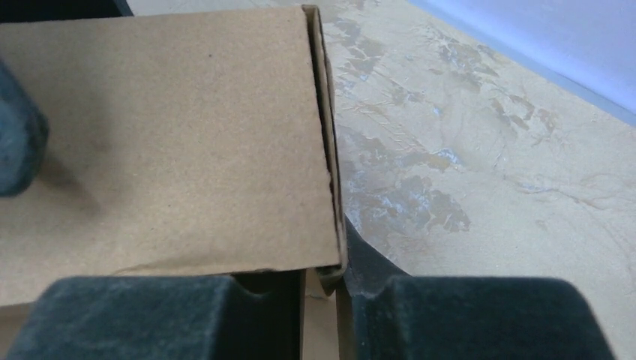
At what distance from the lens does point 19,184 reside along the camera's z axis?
4.6 cm

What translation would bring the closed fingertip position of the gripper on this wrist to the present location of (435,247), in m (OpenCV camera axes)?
(0.083, 0.030, 0.088)

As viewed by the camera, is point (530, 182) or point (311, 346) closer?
point (311, 346)

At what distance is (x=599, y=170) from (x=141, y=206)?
335 millimetres

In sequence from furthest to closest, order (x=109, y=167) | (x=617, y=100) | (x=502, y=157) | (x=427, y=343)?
(x=617, y=100) > (x=502, y=157) > (x=109, y=167) > (x=427, y=343)

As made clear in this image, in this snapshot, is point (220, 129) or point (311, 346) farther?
point (311, 346)

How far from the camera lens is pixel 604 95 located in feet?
1.01

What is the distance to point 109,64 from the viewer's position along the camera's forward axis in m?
0.07

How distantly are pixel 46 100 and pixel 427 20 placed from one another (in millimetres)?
370

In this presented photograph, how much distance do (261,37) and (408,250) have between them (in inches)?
7.84

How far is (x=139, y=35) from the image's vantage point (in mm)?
68

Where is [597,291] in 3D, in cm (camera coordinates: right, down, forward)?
(19.0, 7.4, 22.4)

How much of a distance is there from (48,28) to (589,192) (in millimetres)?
333

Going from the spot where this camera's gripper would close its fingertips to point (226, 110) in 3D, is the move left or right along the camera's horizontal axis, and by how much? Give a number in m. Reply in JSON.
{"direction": "left", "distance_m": 0.017}

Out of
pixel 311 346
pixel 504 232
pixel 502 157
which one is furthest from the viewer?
pixel 502 157

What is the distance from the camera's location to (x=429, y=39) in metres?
0.34

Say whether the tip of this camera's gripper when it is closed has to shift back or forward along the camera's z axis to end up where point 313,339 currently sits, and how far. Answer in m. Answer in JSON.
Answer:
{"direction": "forward", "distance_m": 0.060}

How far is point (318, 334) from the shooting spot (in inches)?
8.31

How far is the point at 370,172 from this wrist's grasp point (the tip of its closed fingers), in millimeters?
125

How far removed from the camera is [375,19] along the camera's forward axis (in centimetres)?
35.0

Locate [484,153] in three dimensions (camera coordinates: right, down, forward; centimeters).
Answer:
(13.6, -2.7, 27.4)

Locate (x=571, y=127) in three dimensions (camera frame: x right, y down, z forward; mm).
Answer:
(221, -52, 287)

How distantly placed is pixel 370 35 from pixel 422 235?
21.7 centimetres

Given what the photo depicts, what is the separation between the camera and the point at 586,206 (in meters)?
0.25

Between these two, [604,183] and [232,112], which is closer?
[232,112]

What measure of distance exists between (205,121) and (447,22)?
0.37m

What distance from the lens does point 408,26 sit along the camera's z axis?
345 mm
